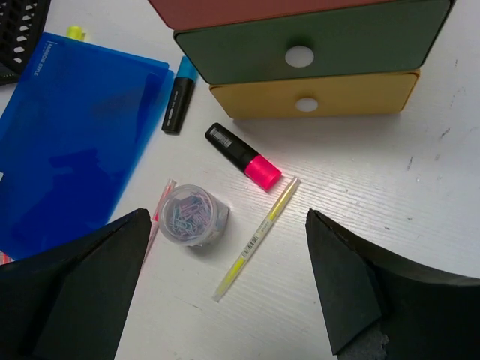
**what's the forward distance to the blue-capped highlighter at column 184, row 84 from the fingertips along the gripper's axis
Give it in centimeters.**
25.6 centimeters.

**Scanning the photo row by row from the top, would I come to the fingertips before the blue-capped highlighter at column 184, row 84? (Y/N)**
N.

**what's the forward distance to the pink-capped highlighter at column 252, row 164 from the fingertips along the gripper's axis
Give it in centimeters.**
13.7 centimeters.

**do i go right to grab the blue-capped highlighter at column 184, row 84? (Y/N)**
N.

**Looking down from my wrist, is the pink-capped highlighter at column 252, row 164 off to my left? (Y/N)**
N.

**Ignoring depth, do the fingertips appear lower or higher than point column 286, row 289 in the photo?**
Higher.

